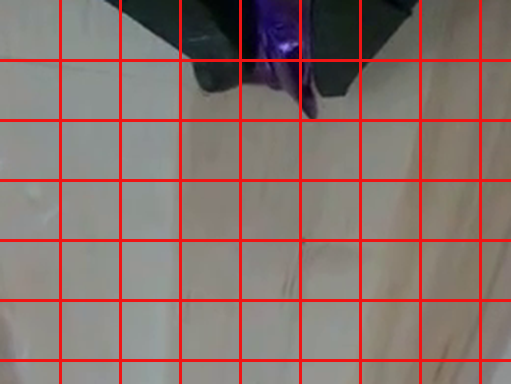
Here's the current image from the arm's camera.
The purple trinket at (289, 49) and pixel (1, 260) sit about 7.9 centimeters from each other.
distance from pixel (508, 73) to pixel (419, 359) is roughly 7.2 centimeters
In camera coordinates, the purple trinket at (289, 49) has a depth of 10.4 centimeters.
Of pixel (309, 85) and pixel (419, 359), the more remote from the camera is pixel (419, 359).
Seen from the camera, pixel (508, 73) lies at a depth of 10.7 centimeters.
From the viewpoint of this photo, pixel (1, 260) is 14.2 centimeters away.
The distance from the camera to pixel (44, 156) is 12.6 centimeters.
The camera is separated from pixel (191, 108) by 11.7 centimeters.
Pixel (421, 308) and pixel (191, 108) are 6.6 centimeters apart.
